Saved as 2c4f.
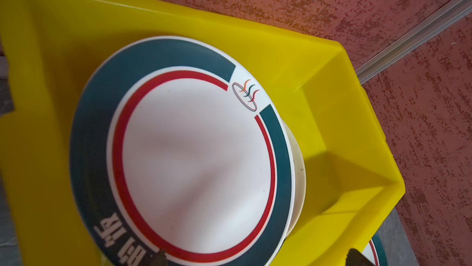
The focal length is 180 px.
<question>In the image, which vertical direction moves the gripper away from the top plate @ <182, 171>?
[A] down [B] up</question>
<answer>[A] down</answer>
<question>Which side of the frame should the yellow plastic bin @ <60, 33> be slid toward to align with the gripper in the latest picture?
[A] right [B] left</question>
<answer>[A] right</answer>
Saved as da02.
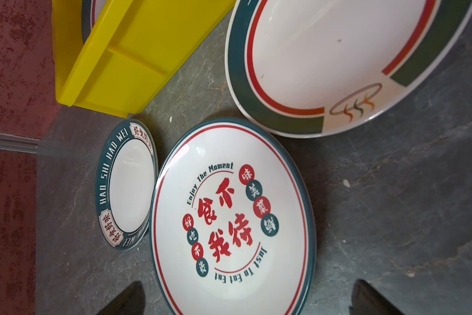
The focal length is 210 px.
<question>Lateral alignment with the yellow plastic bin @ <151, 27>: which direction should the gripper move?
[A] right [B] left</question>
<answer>[B] left</answer>
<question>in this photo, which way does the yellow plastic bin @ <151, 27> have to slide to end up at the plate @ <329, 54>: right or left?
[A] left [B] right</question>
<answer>[B] right</answer>
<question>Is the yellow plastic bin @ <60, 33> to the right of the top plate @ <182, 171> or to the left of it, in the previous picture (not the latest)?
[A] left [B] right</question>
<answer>[A] left</answer>
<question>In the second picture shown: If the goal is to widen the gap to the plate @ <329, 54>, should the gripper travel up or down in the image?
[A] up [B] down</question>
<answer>[B] down</answer>
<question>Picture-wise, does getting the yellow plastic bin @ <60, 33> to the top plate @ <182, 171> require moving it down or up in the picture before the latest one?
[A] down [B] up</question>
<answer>[A] down</answer>
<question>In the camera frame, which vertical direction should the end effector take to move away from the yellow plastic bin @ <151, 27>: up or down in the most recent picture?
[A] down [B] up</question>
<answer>[A] down</answer>
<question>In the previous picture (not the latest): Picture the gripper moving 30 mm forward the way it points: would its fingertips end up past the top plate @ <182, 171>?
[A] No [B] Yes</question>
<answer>[A] No</answer>
